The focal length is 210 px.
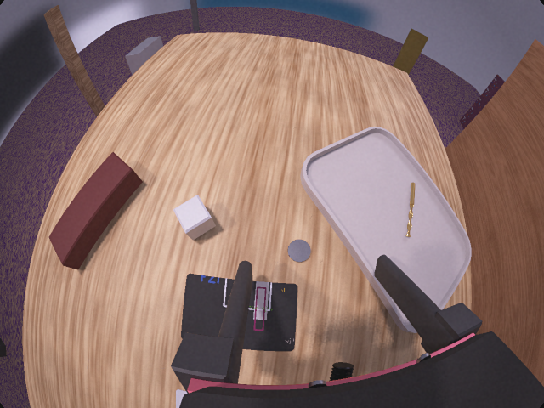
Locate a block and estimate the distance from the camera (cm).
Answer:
(194, 218), 14.4 cm

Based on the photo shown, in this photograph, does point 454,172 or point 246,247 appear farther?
point 454,172

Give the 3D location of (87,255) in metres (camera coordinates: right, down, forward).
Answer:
(-0.175, 0.049, 0.140)

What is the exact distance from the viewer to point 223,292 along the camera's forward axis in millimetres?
144

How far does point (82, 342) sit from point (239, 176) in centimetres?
22.6

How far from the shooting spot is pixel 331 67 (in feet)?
0.95

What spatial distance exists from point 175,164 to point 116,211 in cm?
7.4

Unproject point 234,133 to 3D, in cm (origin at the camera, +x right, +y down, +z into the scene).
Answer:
(-3.9, -7.3, 20.7)

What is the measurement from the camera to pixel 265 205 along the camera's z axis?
0.580 feet

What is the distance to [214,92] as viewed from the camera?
0.24 meters

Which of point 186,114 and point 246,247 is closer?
point 246,247

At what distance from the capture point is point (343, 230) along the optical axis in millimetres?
162

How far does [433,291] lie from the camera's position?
0.15 m

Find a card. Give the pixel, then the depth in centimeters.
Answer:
(263,315), 13.9 centimeters

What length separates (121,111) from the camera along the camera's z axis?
8.53 inches

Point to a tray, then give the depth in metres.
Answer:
(380, 214), 0.179 metres

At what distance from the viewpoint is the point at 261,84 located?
248 mm

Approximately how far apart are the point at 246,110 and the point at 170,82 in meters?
0.14

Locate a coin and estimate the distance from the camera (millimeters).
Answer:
(299, 251), 161 millimeters

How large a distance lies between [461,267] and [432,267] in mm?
56
